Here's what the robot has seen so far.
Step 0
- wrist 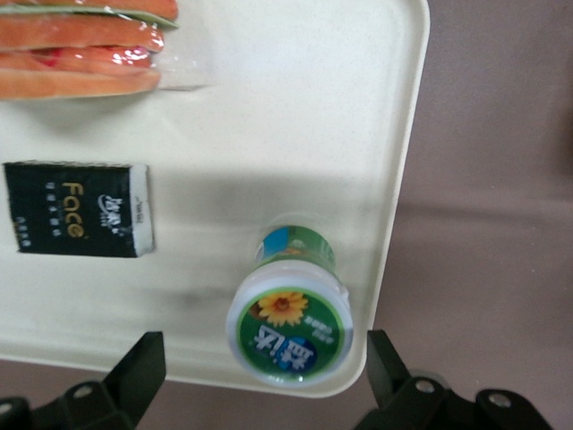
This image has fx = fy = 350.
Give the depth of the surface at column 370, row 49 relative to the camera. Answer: Around 192 mm.
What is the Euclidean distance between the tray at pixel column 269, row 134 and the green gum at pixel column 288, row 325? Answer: It's about 113 mm.
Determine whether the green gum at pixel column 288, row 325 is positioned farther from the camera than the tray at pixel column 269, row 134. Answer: No
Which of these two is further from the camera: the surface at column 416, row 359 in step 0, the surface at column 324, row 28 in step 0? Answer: The surface at column 416, row 359 in step 0 is the farther one.
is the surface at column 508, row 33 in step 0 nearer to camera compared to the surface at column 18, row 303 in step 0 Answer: Yes
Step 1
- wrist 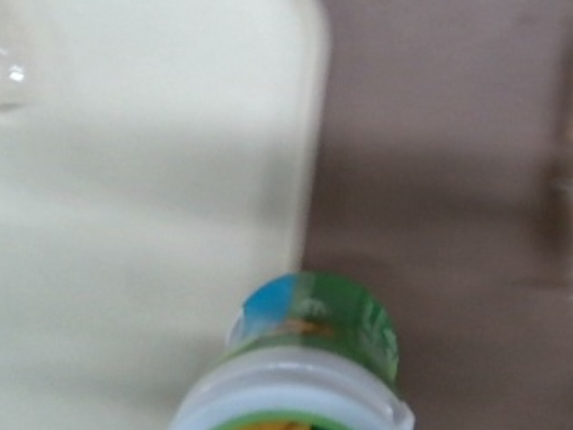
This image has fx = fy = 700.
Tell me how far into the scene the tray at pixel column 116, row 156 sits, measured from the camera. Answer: Around 288 mm.
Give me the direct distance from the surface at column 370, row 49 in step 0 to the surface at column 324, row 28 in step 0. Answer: It comes to 28 mm.
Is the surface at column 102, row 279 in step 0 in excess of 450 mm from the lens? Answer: No
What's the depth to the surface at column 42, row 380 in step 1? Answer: 316 mm, roughly.
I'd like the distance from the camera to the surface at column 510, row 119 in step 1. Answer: 263 mm from the camera.
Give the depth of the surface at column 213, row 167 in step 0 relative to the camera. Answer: It's 211 mm away.
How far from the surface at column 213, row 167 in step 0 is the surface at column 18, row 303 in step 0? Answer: roughly 171 mm
